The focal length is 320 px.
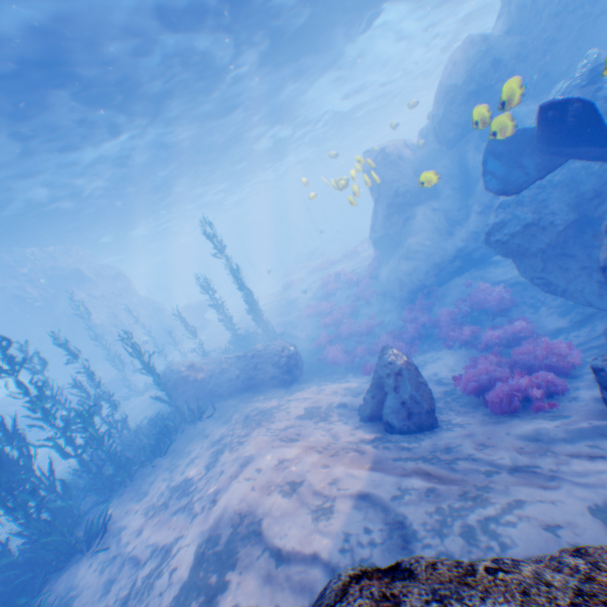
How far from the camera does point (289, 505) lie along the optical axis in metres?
4.94

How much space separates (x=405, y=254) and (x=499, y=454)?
1273 cm

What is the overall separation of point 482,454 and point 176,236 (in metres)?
54.7

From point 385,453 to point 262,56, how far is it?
1828cm

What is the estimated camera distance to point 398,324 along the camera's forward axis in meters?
16.6

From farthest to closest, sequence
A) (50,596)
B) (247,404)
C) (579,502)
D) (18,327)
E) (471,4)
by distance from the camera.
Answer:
(18,327), (471,4), (247,404), (50,596), (579,502)

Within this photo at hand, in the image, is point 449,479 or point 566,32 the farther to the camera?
point 566,32

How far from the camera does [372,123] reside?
45.2 metres

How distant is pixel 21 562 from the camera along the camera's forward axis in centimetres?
829

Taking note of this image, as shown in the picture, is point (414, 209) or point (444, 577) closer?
point (444, 577)

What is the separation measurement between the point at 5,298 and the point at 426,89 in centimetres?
5048

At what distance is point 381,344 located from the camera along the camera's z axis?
1532 centimetres

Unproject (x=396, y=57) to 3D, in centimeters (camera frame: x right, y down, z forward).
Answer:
(730, -1933, 2524)

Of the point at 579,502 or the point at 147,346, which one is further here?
the point at 147,346

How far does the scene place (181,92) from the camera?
15306mm

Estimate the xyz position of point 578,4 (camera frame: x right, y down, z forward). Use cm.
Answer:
(1133, -1231, 1319)

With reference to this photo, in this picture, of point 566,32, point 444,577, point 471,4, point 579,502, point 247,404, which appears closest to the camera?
point 444,577

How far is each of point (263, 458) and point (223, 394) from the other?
8062 mm

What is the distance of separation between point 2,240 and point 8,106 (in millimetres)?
13867

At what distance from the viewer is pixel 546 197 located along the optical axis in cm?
1022

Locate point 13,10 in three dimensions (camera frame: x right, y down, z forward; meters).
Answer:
(-7.41, -7.49, 8.25)

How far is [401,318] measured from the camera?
16728 mm

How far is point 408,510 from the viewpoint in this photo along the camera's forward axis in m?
4.11
